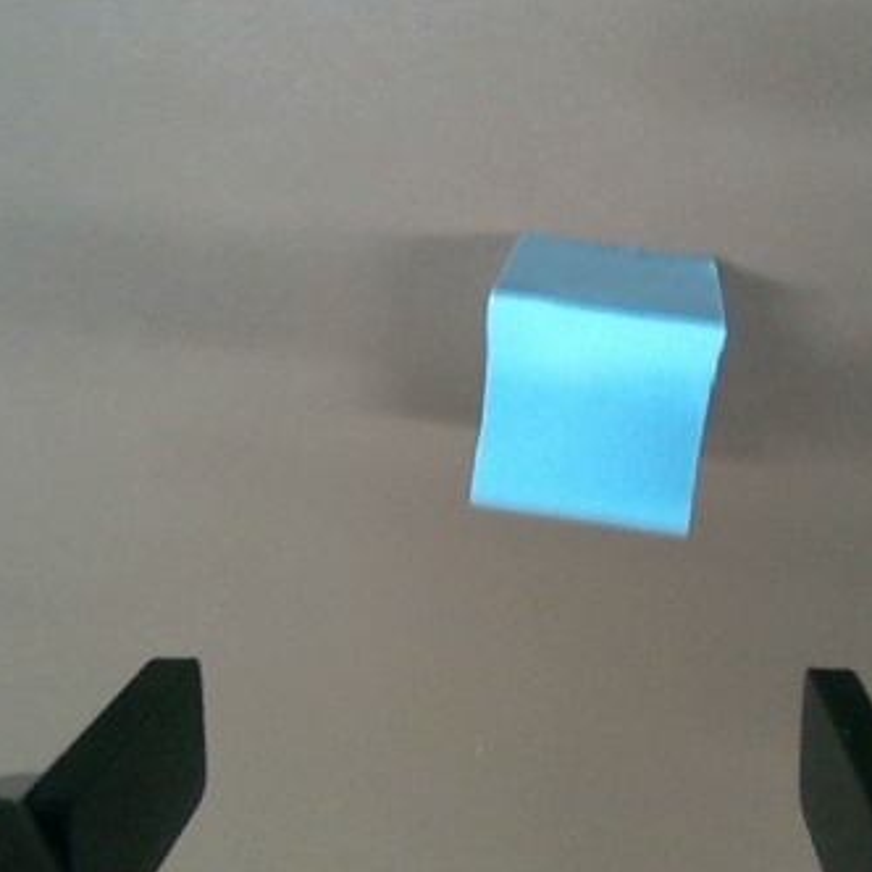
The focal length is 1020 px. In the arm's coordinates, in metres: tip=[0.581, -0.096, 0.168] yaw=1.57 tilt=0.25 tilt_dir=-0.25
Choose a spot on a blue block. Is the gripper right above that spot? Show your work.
Blue block: at (602, 387)
Where the gripper would land: (553, 445)
Error right in the image ~ 0.013 m
Error up in the image ~ 0.017 m
Image right, in the arm's axes = (cos(yaw), sin(yaw)) = (cos(1.57), sin(1.57)) = (0.001, 1.000)
Image up, in the arm's axes = (-sin(yaw), cos(yaw)) = (-1.000, 0.001)
Move = error right * image right + error up * image up = 0.013 * (0.001, 1.000) + 0.017 * (-1.000, 0.001) = (-0.017, 0.013) m
Target = tip + move = (0.581, -0.096) + (-0.017, 0.013) = (0.564, -0.083) m
Distance to move = sqrt((-0.017)**2 + 0.013**2) = 0.021 m
Lined up (within 0.02 m)? 0.021 >= 0.02, so no
